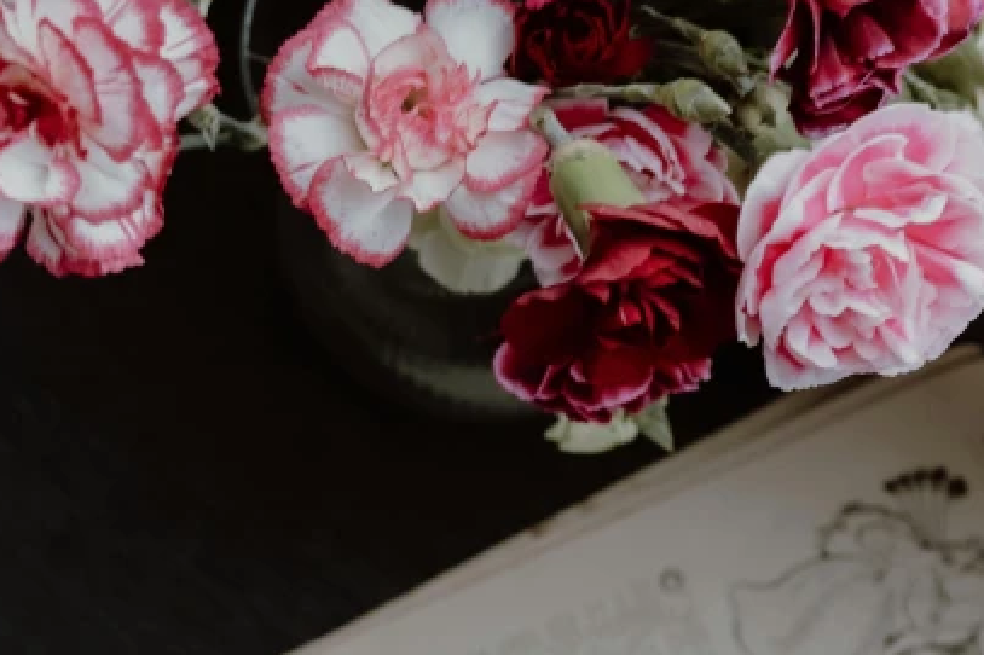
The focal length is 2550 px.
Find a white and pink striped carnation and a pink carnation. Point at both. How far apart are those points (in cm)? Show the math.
White and pink striped carnation: pixel (404, 119), depth ≈ 47.0 cm
Pink carnation: pixel (871, 247), depth ≈ 45.6 cm
Gap in the image plane ≈ 8.8 cm
Depth gap = 47.0 − 45.6 = 1.4 cm
Straight-line distance = √(gap in the image plane² + depth gap²) = √(8.8² + 1.4²) = 8.9 cm
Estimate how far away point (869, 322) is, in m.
0.459
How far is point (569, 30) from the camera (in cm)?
49.2
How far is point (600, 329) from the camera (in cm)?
46.8
